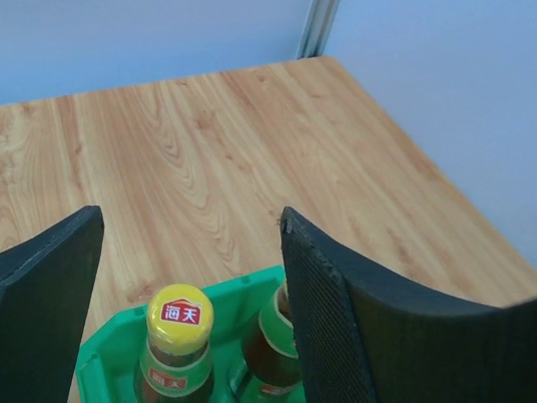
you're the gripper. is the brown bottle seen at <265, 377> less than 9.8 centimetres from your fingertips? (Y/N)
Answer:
N
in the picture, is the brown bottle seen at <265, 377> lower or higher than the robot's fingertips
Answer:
lower
